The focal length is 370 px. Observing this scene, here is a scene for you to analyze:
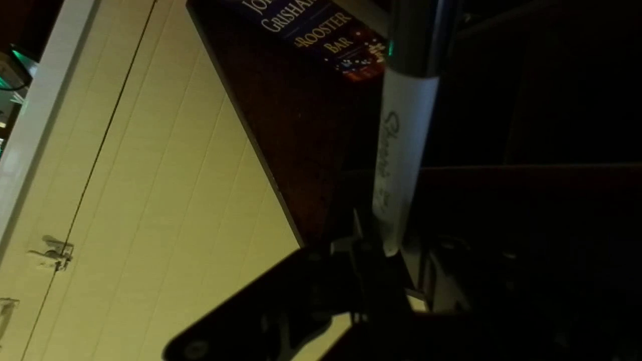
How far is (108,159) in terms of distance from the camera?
2.349 ft

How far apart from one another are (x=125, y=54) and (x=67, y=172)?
0.252 meters

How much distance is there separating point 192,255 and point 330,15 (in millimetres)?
622

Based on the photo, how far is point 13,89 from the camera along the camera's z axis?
4.655 feet

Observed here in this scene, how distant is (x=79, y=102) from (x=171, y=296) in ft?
1.382

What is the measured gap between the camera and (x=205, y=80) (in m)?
0.813

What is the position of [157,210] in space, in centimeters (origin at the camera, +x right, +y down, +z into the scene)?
(-34.5, 5.7, 76.2)

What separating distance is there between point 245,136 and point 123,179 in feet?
0.887

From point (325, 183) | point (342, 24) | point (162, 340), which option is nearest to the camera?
point (342, 24)

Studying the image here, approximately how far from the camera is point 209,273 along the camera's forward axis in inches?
32.02

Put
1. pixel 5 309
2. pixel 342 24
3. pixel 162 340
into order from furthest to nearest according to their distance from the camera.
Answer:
pixel 162 340 > pixel 5 309 > pixel 342 24

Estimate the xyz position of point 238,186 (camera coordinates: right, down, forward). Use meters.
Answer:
(-0.196, 0.007, 0.849)

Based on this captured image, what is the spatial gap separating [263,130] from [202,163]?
404 millimetres

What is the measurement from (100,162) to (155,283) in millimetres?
266

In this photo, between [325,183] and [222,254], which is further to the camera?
[222,254]

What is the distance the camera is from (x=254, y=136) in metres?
0.449

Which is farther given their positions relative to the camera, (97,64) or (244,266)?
(244,266)

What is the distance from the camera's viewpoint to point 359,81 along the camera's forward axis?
45.4 centimetres

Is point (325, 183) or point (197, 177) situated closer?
point (325, 183)

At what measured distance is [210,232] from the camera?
814 mm

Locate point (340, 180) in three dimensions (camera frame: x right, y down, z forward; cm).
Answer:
(2.1, -0.3, 47.2)

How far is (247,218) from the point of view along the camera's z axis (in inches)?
33.71

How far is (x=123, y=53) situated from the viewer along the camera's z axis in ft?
2.377
